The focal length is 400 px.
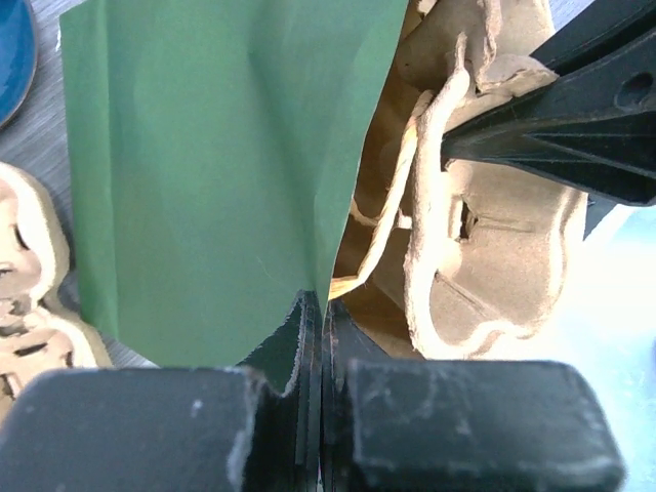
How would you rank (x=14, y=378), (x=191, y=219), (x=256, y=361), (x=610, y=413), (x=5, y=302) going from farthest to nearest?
(x=610, y=413) → (x=14, y=378) → (x=5, y=302) → (x=191, y=219) → (x=256, y=361)

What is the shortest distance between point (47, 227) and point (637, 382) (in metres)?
0.64

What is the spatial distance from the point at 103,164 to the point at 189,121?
3.91 inches

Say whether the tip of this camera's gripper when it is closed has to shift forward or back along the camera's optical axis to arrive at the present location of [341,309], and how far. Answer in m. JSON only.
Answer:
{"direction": "back", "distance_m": 0.029}

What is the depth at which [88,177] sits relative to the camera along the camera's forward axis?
28.2cm

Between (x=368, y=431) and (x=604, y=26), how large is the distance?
0.14m

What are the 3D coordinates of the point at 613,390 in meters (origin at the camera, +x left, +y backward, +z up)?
(-0.344, -0.481, -0.171)

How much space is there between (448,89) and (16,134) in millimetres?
350

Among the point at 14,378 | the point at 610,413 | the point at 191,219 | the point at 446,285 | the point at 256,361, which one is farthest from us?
the point at 610,413

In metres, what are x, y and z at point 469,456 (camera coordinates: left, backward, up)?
(-0.010, -0.029, -0.015)

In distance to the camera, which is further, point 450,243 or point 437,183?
point 450,243

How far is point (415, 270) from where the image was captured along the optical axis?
117 mm

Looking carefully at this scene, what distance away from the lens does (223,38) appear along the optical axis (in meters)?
0.18

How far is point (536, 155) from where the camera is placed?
157mm

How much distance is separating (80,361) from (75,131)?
16.2 cm

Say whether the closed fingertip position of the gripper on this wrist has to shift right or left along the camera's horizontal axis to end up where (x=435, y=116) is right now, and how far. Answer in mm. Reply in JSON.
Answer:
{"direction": "right", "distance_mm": 33}

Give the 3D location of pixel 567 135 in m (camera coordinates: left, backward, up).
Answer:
(-0.083, -0.139, 0.039)

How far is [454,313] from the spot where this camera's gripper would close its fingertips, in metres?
0.05

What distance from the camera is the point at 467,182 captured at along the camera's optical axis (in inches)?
7.38

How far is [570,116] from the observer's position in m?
0.12

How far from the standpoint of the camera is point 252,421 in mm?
33

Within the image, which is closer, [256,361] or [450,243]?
[256,361]

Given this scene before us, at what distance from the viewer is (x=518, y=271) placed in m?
0.18

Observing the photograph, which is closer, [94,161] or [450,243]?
[450,243]

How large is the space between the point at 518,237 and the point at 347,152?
105mm

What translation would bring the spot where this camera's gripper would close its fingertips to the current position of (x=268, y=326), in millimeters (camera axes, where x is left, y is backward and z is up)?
(25, -38, -18)

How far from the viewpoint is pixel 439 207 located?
11.6 centimetres
